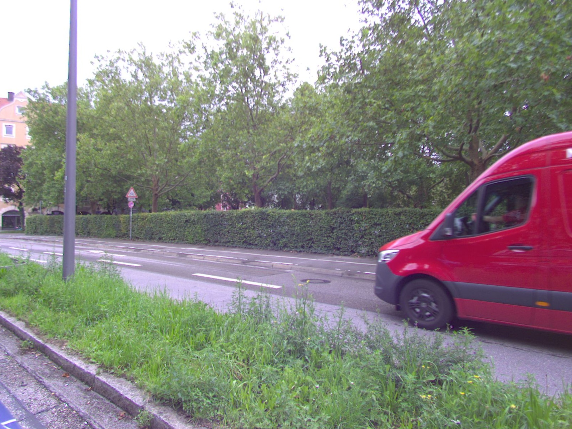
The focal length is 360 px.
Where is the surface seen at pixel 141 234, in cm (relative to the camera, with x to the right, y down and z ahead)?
(-986, 133, 2374)

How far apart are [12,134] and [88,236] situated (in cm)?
5112

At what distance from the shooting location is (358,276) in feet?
33.4

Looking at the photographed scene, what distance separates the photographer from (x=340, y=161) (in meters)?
14.3

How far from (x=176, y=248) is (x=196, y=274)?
9.26 metres

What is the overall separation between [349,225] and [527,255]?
985 cm

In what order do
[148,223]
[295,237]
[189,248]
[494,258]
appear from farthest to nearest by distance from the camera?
[148,223] → [189,248] → [295,237] → [494,258]

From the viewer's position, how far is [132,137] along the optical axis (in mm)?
25550

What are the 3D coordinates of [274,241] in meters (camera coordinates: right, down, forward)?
(-0.55, 1.25, 16.64)

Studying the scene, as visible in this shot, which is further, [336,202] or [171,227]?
[336,202]

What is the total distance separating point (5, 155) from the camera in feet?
168

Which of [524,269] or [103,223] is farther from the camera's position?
[103,223]

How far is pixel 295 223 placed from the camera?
15896mm

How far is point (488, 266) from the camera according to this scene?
4590 millimetres

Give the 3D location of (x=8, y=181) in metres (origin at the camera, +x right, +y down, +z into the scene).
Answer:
(-40.59, -4.69, 49.61)

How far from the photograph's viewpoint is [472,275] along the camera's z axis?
466cm

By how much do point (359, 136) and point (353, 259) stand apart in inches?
176

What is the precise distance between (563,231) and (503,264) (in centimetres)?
69

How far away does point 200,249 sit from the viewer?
18.0 m

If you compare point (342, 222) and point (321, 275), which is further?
point (342, 222)

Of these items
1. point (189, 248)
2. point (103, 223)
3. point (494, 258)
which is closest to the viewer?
point (494, 258)

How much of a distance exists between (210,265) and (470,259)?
9.60 meters

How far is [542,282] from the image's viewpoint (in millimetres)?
4264
